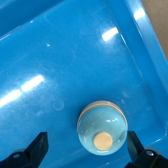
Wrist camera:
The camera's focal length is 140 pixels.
Prompt: Could a parallel gripper set to 3 cm close around the bell at pixel (102, 127)? Format: JSON
Response: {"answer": false}

Prompt: Find the distance between the bell at pixel (102, 127) and the camera. (Unit: centimetres) Round it. Format: JSON
Response: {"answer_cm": 15}

